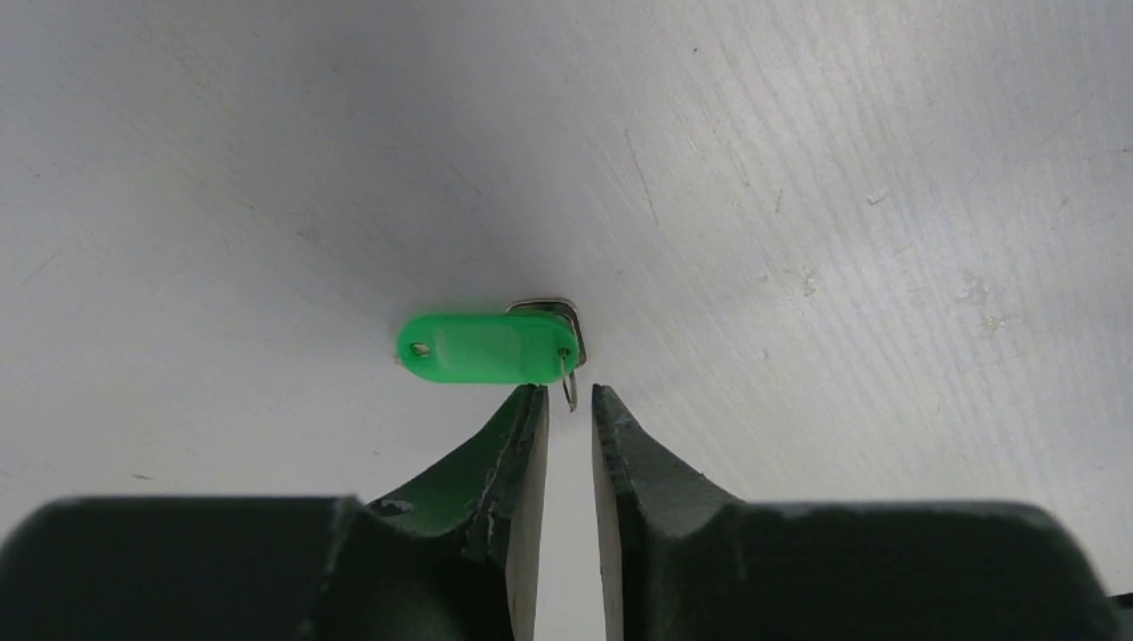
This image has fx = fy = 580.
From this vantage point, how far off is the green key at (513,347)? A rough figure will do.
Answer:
Around 6 inches.
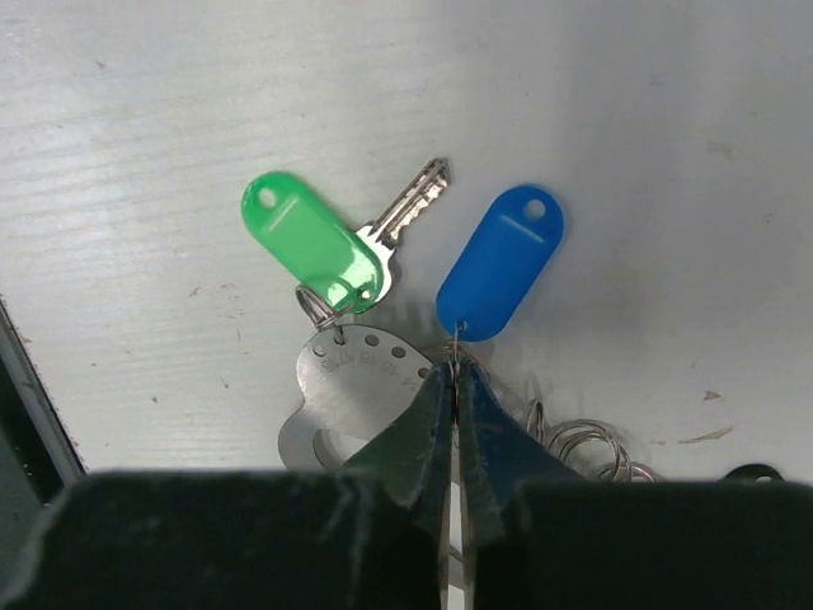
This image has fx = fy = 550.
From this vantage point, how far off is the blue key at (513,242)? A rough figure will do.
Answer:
Around 6 inches.
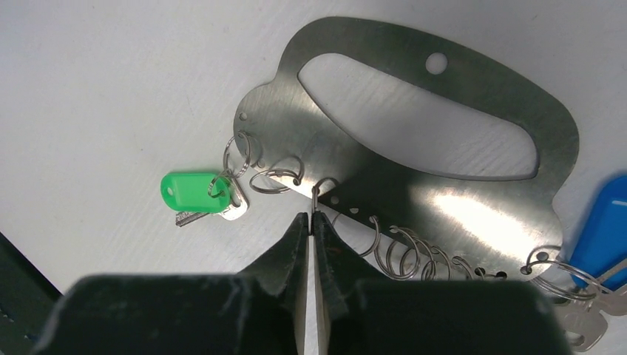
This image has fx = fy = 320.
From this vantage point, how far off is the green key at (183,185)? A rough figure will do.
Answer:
Around 7 inches.
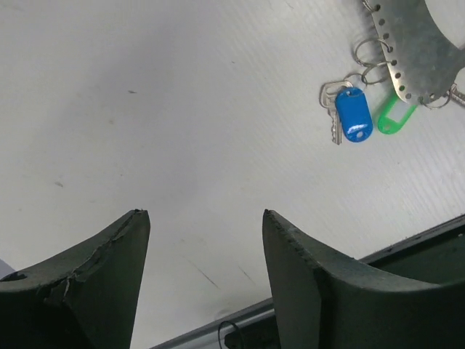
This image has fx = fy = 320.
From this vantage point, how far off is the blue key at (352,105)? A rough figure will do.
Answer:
Around 10 inches.
